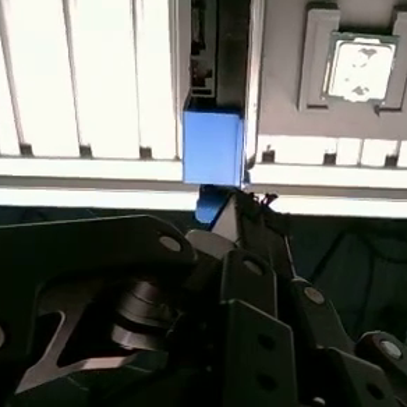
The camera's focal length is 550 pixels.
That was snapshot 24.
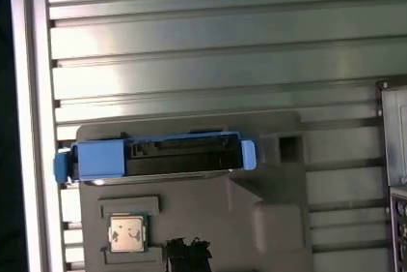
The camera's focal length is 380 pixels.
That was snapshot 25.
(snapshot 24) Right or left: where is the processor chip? Right.
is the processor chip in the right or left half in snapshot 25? Left.
